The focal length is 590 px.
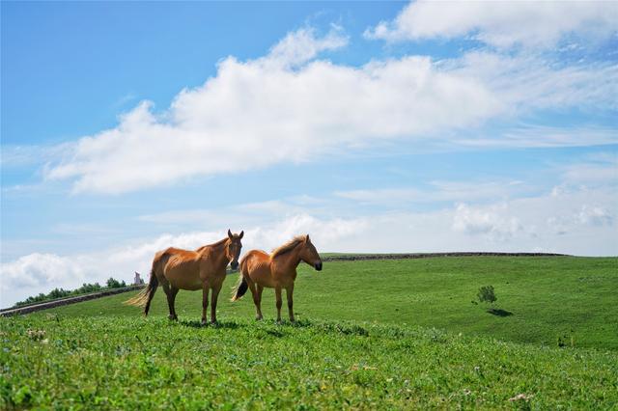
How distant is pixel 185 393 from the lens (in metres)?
11.6

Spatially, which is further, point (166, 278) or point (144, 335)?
point (166, 278)

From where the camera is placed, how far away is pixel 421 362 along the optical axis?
19.8 meters

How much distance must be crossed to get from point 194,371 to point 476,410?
6868mm

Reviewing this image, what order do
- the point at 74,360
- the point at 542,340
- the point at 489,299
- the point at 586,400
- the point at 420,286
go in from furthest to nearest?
the point at 420,286, the point at 489,299, the point at 542,340, the point at 586,400, the point at 74,360

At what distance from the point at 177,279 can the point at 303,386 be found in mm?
12319

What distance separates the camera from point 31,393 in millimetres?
10594

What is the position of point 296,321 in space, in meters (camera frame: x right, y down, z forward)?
(-0.53, 5.08, 25.86)

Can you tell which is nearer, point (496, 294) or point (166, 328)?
point (166, 328)

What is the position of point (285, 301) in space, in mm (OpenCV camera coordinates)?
(-1888, 7666, 47250)

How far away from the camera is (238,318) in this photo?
88.4 feet

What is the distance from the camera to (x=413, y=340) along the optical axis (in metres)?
24.0

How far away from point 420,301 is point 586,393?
28.1 m

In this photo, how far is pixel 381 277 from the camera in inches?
2247

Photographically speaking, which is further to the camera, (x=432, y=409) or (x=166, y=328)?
(x=166, y=328)

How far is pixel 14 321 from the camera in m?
22.5

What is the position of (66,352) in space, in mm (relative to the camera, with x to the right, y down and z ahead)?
(-5899, 3577, 14383)

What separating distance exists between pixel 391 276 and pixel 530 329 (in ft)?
65.4

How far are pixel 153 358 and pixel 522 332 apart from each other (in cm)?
3000

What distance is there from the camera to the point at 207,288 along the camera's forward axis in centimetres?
2414

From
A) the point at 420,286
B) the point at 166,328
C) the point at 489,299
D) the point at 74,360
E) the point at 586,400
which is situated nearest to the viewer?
the point at 74,360

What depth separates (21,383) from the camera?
36.4ft

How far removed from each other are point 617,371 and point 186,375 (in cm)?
1808
